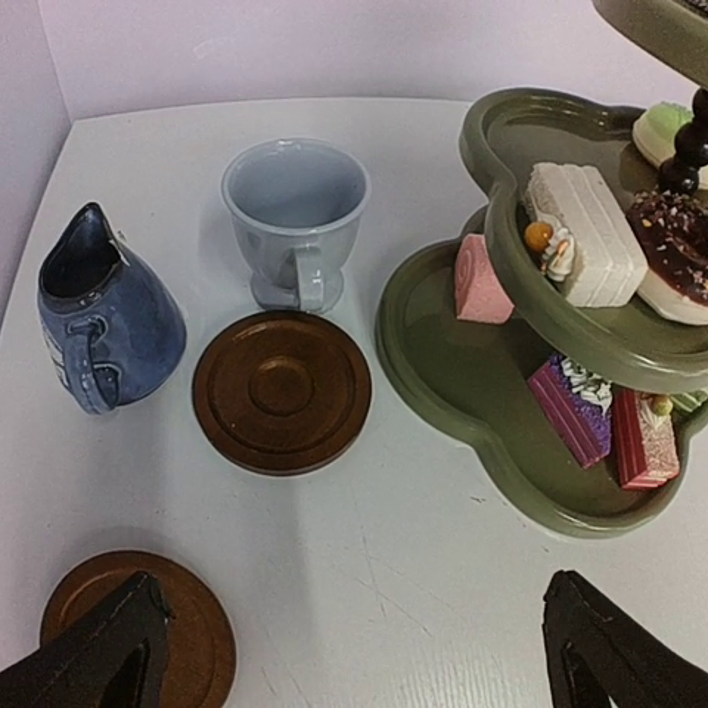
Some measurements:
If you push the dark-blue cup seen at (x=108, y=317) sideways from its left side, as seen from the camera, does it move away from the gripper or toward the gripper? -> toward the gripper
The dark-blue cup seen at (x=108, y=317) would end up on which side, right or left, if the picture were turned through 360°? -> left
